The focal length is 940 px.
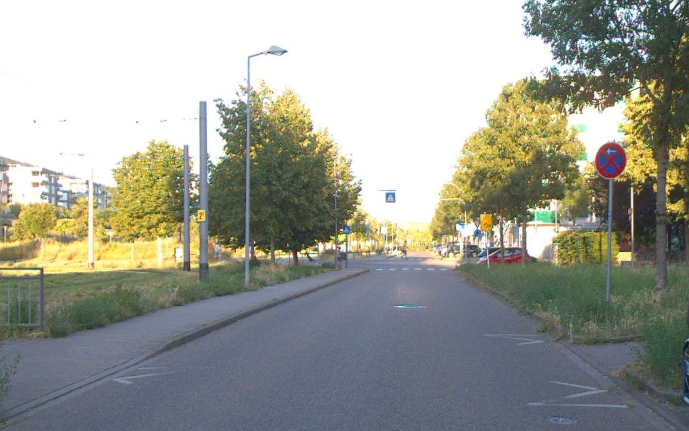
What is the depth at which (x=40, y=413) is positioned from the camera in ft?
29.9

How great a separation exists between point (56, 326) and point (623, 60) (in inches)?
453

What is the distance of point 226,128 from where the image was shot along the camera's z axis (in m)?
46.6

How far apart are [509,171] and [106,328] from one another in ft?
90.4

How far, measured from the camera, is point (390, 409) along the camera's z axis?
8540mm

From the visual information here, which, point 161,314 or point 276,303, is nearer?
point 161,314

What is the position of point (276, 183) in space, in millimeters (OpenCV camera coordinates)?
(-3062, -1407, 42932)

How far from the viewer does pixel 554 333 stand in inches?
613

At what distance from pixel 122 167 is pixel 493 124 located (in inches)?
1567

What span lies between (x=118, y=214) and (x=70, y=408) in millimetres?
66013

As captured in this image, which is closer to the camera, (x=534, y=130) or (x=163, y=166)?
(x=534, y=130)

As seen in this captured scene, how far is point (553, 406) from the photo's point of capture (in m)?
8.75

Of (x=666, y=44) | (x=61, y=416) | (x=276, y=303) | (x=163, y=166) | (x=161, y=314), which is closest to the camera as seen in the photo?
(x=61, y=416)

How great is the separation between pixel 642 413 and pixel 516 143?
36111 mm

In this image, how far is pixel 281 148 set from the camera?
45.0 metres

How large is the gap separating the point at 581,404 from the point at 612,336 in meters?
5.21

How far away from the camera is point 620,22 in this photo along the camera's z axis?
17.1 m

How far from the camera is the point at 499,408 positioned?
8585 millimetres

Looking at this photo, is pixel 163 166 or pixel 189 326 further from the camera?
pixel 163 166

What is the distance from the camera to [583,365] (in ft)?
38.3

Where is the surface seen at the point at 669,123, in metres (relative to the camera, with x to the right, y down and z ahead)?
(6.22, -1.68, 17.51)

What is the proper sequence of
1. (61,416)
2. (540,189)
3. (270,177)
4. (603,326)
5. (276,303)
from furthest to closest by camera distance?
1. (270,177)
2. (540,189)
3. (276,303)
4. (603,326)
5. (61,416)

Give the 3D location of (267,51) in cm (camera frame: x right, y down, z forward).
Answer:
(-244, -497, 3037)
